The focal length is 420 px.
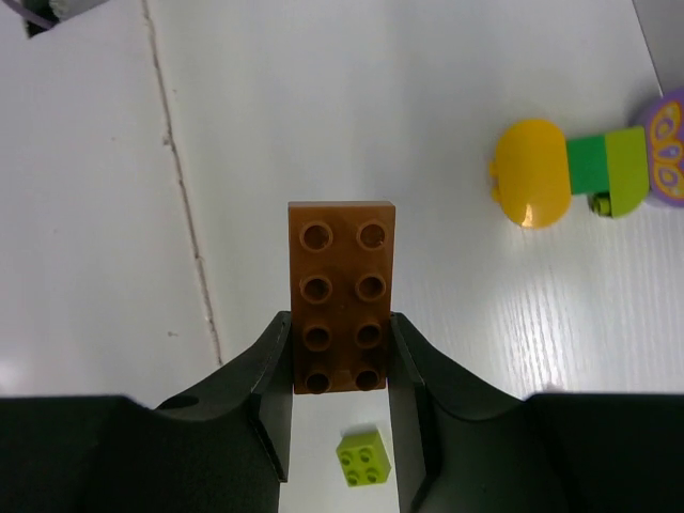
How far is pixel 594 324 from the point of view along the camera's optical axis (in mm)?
268

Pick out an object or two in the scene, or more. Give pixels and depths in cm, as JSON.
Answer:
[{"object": "long brown brick", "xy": [341, 297], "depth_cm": 12.8}]

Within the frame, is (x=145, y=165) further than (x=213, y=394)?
Yes

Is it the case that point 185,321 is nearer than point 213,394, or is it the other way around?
point 213,394

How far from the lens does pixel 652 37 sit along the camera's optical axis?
0.236 m

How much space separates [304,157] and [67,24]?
251 millimetres

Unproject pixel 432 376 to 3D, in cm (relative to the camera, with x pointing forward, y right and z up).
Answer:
(8.8, 1.7, -2.4)

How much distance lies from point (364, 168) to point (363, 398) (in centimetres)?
17.4

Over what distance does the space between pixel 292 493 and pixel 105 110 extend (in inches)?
14.49

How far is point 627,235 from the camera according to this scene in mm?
256

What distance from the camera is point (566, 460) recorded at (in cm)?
3.5

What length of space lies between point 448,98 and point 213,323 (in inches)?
10.10

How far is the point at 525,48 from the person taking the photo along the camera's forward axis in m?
0.260

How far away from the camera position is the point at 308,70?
30.4 cm

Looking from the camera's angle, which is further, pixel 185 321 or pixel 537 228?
pixel 185 321

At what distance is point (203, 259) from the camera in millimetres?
354

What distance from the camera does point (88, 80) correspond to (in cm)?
36.2

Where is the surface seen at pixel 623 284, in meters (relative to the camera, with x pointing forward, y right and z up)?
(0.260, 0.171, -0.014)
